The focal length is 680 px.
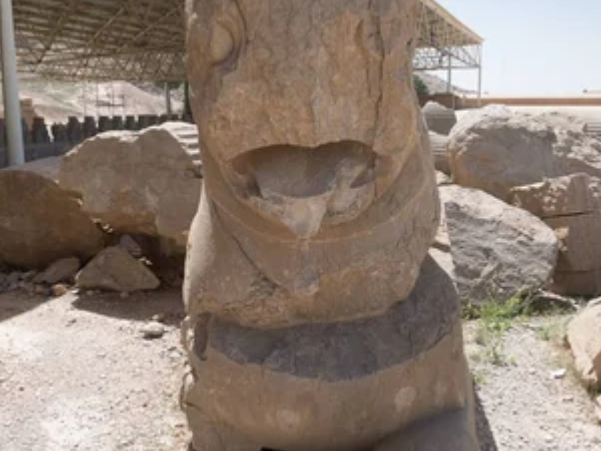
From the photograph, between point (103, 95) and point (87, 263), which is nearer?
point (87, 263)

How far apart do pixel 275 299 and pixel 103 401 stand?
1.18 meters

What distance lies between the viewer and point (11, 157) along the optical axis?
20.6ft

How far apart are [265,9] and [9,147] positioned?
5.46m

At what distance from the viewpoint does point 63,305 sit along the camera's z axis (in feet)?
12.6

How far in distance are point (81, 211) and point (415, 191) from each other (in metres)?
2.92

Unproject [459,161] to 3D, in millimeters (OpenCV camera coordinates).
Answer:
(1194, -478, 5079)

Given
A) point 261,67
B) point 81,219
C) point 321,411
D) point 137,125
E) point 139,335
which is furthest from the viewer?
point 137,125

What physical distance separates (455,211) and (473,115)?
1692mm

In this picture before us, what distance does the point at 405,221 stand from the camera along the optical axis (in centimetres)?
183

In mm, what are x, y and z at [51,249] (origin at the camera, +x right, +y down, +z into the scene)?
(-1582, 154, 4387)

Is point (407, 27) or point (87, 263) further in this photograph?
point (87, 263)

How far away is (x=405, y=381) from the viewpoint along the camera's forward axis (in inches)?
72.3

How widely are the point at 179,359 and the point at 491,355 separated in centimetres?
140

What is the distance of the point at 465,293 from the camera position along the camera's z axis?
3.54 metres

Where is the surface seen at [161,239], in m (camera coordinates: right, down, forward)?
(-0.83, 0.08, 4.10)

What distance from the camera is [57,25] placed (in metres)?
15.4

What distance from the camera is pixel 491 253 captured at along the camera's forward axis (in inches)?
143

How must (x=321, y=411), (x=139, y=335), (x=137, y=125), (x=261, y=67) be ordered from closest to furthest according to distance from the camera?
(x=261, y=67), (x=321, y=411), (x=139, y=335), (x=137, y=125)

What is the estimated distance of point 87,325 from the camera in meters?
3.53

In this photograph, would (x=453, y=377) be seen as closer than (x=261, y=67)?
No

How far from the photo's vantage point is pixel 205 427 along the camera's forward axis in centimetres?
206

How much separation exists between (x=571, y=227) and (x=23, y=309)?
123 inches
